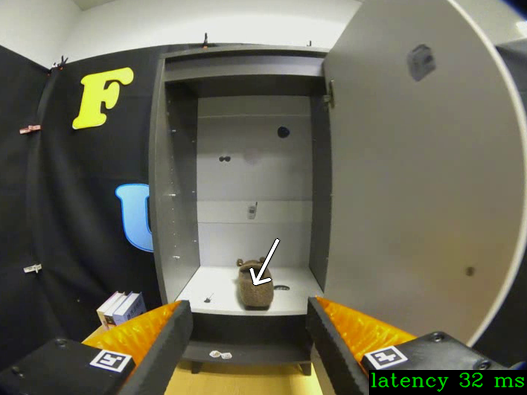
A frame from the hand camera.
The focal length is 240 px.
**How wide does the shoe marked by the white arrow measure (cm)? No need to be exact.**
Approximately 8 centimetres.

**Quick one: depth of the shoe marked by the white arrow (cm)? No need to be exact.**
Approximately 49 centimetres.

